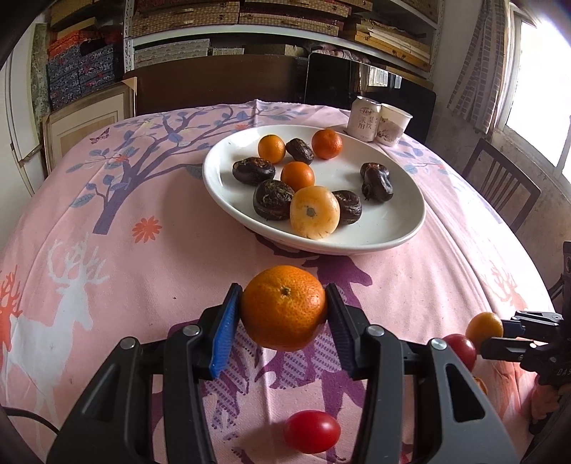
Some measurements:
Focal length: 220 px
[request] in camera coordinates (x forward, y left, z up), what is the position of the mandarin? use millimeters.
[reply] (95, 0, -32)
